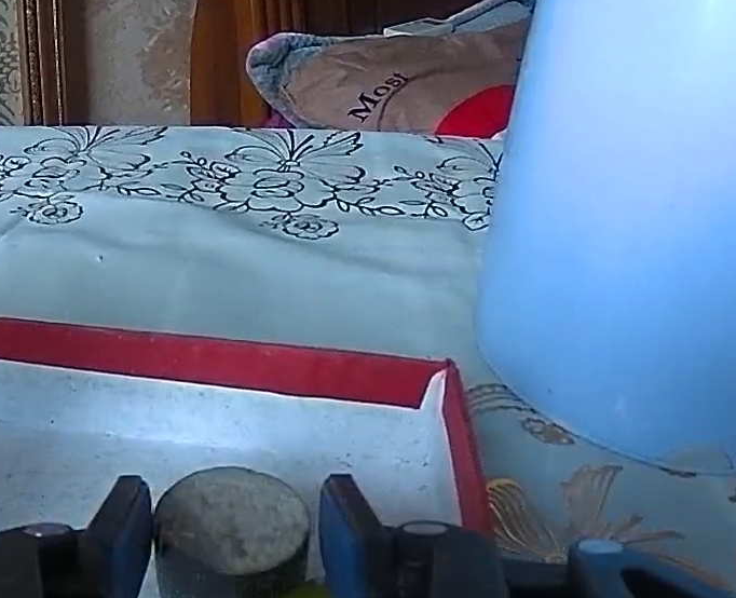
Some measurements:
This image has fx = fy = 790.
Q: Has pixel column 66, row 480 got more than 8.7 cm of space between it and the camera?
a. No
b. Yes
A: b.
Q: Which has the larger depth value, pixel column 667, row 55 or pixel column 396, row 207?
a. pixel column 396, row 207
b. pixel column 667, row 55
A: a.
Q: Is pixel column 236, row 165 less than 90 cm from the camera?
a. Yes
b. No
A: a.
